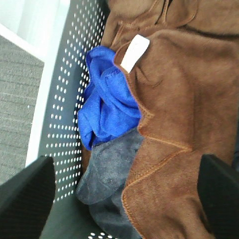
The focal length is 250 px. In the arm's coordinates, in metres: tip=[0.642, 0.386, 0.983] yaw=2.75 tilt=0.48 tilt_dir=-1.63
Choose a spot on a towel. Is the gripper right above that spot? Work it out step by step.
Towel: at (186, 99)
Spot straight below the gripper: (144, 150)
Error right in the picture: about 0.042 m
Error up in the picture: about 0.054 m
Picture right, in the arm's axes = (cos(yaw), sin(yaw)) = (cos(2.75), sin(2.75)) = (-0.924, 0.382)
Picture up, in the arm's axes = (-sin(yaw), cos(yaw)) = (-0.382, -0.924)
Move = error right * picture right + error up * picture up = 0.042 * (-0.924, 0.382) + 0.054 * (-0.382, -0.924) = (-0.059, -0.034) m
New position = tip + move = (0.642, 0.386) + (-0.059, -0.034) = (0.583, 0.352) m
Distance to move = sqrt((-0.059)^2 + (-0.034)^2) = 0.068 m
Lined up (within 0.02 m)? 0.068 >= 0.02, so no
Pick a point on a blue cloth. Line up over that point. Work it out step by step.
Blue cloth: at (107, 110)
Spot straight below the gripper: (144, 150)
Error right in the picture: about -0.051 m
Error up in the picture: about 0.046 m
Picture right, in the arm's axes = (cos(yaw), sin(yaw)) = (cos(2.75), sin(2.75)) = (-0.924, 0.382)
Picture up, in the arm's axes = (-sin(yaw), cos(yaw)) = (-0.382, -0.924)
Move = error right * picture right + error up * picture up = -0.051 * (-0.924, 0.382) + 0.046 * (-0.382, -0.924) = (0.030, -0.062) m
New position = tip + move = (0.642, 0.386) + (0.030, -0.062) = (0.672, 0.324) m
Distance to move = sqrt(0.030^2 + (-0.062)^2) = 0.069 m
Lined up before moving (within 0.02 m)? 0.069 >= 0.02, so no
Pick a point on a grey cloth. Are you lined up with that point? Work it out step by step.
Grey cloth: at (112, 174)
Spot straight below the gripper: (144, 150)
Error right in the picture: about -0.039 m
Error up in the picture: about -0.029 m
Picture right, in the arm's axes = (cos(yaw), sin(yaw)) = (cos(2.75), sin(2.75)) = (-0.924, 0.382)
Picture up, in the arm's axes = (-sin(yaw), cos(yaw)) = (-0.382, -0.924)
Move = error right * picture right + error up * picture up = -0.039 * (-0.924, 0.382) + (-0.029) * (-0.382, -0.924) = (0.047, 0.012) m
New position = tip + move = (0.642, 0.386) + (0.047, 0.012) = (0.689, 0.398) m
Distance to move = sqrt(0.047^2 + 0.012^2) = 0.049 m
Lined up (within 0.02 m)? 0.049 >= 0.02, so no
